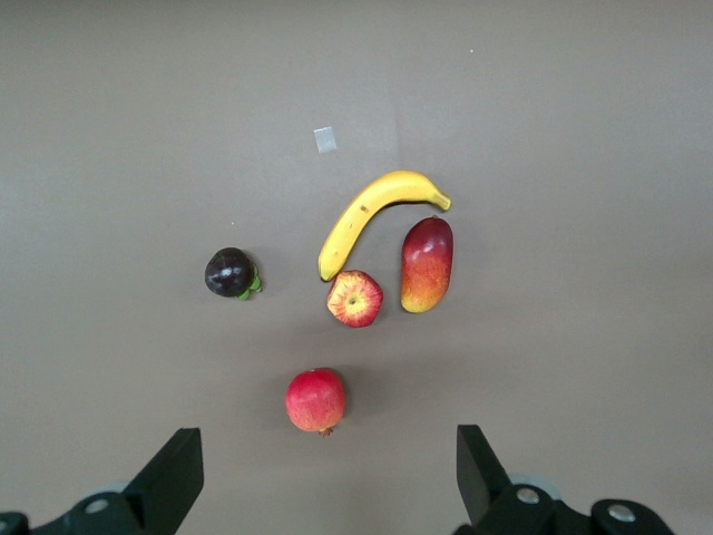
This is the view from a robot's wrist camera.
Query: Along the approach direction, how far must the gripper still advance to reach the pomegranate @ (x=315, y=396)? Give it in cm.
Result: I'd say 36.3 centimetres.
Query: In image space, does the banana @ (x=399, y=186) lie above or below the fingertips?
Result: The banana @ (x=399, y=186) appears above the fingertips in the image.
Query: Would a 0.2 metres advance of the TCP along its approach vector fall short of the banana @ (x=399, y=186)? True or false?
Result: true
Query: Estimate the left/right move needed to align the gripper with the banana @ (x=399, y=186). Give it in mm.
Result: Looks like 58 millimetres right.
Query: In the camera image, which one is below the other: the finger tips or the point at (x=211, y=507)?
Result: The point at (x=211, y=507) appears below the finger tips in the camera image.
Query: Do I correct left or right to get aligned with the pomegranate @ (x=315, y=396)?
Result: The answer is left.
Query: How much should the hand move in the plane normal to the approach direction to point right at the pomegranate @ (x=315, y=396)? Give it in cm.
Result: The gripper should go 4.5 centimetres left and 12.4 centimetres down.
